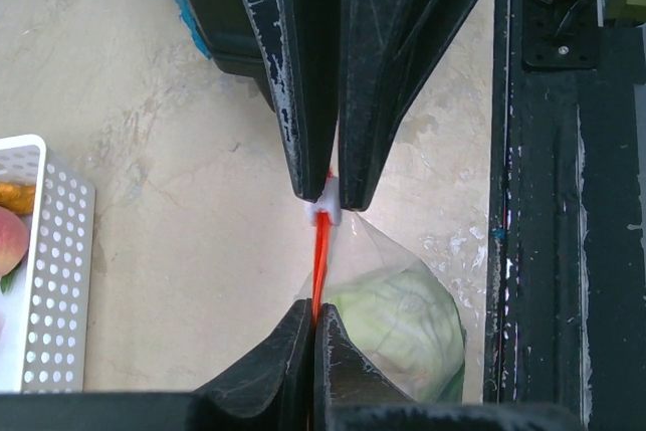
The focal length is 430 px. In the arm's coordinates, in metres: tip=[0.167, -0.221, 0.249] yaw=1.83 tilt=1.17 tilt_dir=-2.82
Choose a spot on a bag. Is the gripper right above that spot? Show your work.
Bag: at (387, 293)
Where the gripper would land: (372, 357)
Offset right in the picture ≈ 0.020 m
Offset up in the picture ≈ 0.026 m
Picture right, in the arm's axes = (cos(yaw), sin(yaw)) = (cos(1.83), sin(1.83)) = (-0.256, 0.967)
Picture up, in the arm's axes = (-sin(yaw), cos(yaw)) = (-0.967, -0.256)
Move = offset right * picture right + offset up * picture up = 0.020 * (-0.256, 0.967) + 0.026 * (-0.967, -0.256) = (-0.030, 0.013) m
New position = tip + move = (0.167, -0.221) + (-0.030, 0.013) = (0.137, -0.208) m
Length of the move = sqrt((-0.030)^2 + 0.013^2) = 0.033 m
Lined up (within 0.02 m)? 0.033 >= 0.02, so no
